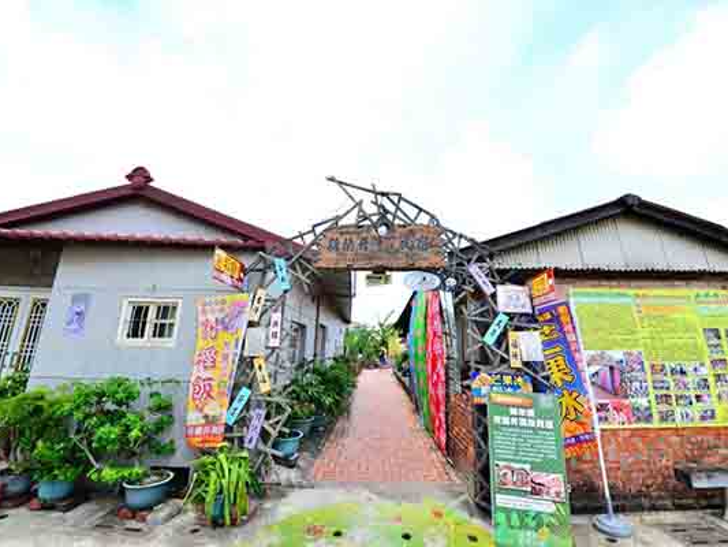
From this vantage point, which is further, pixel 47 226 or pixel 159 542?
pixel 47 226

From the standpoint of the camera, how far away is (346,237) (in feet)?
13.5

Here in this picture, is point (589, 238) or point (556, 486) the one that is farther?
point (589, 238)

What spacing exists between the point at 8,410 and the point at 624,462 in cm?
731

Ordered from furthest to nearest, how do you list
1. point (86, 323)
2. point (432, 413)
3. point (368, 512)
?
point (432, 413), point (86, 323), point (368, 512)

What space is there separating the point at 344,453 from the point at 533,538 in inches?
128

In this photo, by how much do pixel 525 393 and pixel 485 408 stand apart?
0.63 m

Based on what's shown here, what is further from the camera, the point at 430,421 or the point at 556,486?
the point at 430,421

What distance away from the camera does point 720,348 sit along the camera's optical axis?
3610 mm

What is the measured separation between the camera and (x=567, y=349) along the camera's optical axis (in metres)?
3.52

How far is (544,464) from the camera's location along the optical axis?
3.00m

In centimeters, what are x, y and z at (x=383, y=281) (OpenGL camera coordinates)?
(28, -12, -419)

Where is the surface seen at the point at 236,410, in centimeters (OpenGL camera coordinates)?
(-161, -176, -378)

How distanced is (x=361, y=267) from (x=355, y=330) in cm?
1908

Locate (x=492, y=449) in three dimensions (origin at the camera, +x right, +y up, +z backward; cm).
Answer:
(140, -191, -312)

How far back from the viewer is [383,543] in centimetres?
291

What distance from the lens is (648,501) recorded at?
3.40 meters

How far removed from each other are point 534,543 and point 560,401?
1503 millimetres

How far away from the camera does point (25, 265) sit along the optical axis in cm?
532

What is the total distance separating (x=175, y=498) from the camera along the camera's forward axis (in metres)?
3.81

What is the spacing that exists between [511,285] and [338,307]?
23.8ft

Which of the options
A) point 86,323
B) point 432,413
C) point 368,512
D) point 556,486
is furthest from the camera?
point 432,413

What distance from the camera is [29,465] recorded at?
3.65 m
